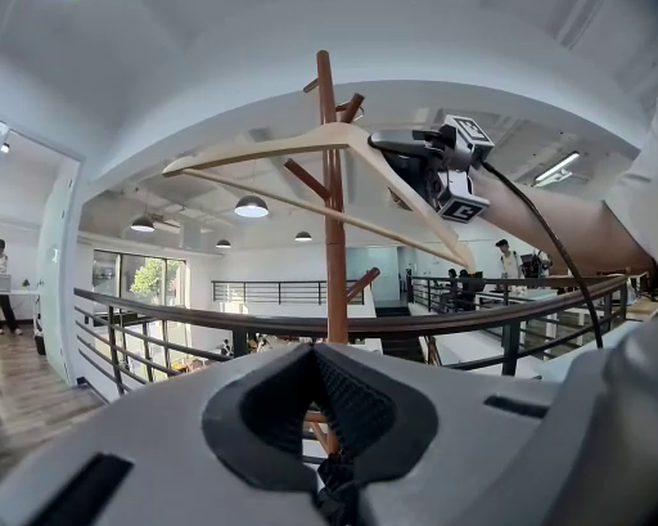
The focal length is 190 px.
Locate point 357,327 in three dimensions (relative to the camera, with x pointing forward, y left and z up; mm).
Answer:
(793, -122, -267)

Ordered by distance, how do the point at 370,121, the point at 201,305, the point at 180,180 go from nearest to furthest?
the point at 370,121
the point at 180,180
the point at 201,305

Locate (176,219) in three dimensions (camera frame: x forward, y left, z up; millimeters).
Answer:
(4261, 4123, 1146)

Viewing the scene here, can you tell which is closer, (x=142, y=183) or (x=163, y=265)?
(x=142, y=183)

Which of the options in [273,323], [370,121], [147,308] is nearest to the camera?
[273,323]

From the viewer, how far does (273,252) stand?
636.4 centimetres

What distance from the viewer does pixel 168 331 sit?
15.356 ft

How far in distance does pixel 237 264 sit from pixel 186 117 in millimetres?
6082

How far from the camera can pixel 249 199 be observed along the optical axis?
8.400 ft

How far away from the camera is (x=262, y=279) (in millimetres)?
6350

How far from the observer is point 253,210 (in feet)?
8.686

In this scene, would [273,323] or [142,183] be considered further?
[142,183]

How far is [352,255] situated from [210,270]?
16.975 ft

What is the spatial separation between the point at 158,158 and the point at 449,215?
197.1cm

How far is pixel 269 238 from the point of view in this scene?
601.0 cm

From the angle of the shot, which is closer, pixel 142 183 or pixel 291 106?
pixel 291 106

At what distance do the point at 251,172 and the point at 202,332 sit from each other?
15.982 feet

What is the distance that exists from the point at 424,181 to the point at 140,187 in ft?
17.936

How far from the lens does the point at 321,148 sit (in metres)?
0.241

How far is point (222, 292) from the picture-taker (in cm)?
642.6

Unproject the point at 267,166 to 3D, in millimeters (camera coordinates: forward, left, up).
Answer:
(3523, 1219, 1961)

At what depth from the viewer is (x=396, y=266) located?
20.196 feet

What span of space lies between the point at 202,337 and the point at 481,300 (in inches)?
280.16
